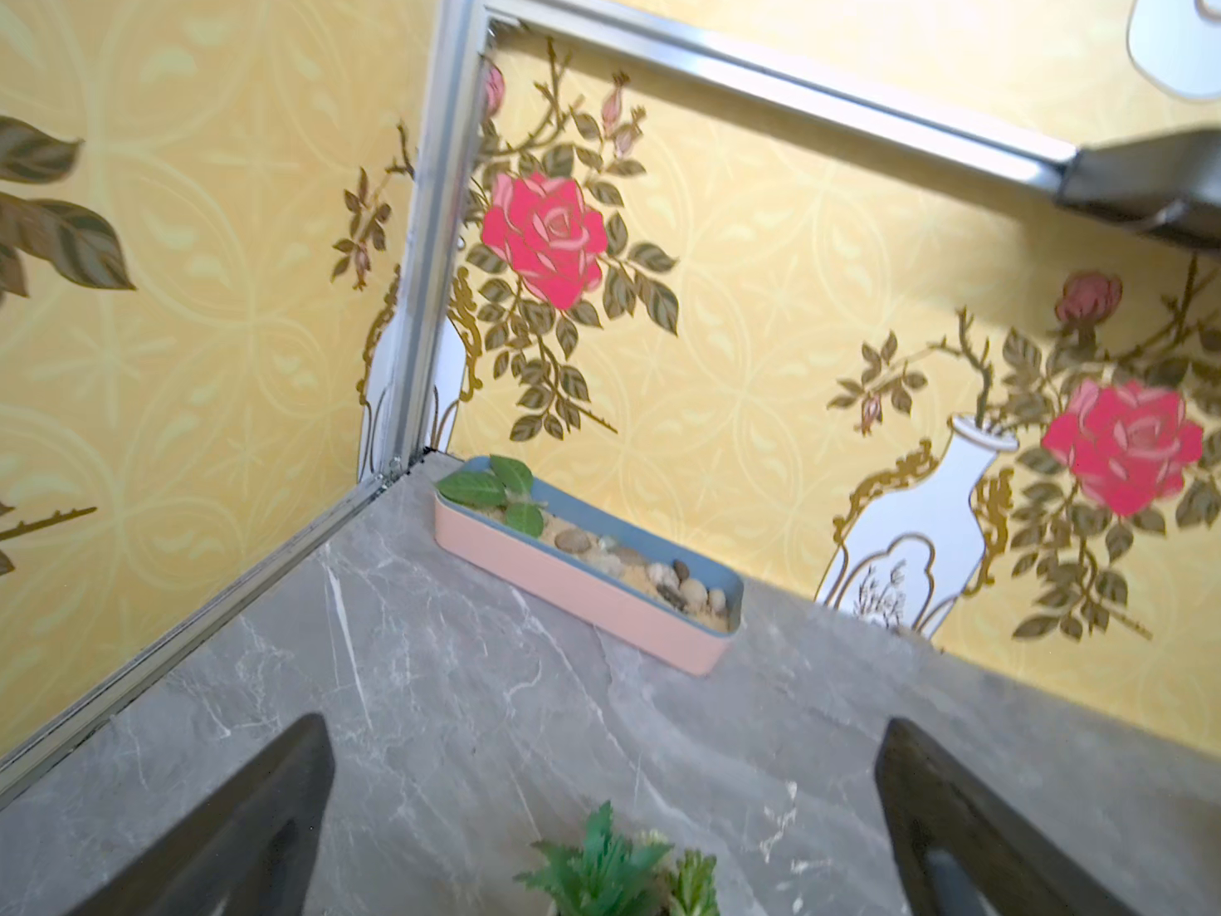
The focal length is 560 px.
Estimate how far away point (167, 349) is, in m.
0.311
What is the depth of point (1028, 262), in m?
0.472
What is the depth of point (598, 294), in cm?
54.9
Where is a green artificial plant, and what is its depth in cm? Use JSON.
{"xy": [483, 491], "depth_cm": 47.7}
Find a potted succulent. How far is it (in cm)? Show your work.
Pixel: (627, 898)
Edges: (520, 874), (713, 874)
Span in pixels = 713 - 520 = 193 px
True span: about 8.3 cm
Distance = focal length * true span / span in pixels = 560 * 8.3 / 193 = 24.1 cm
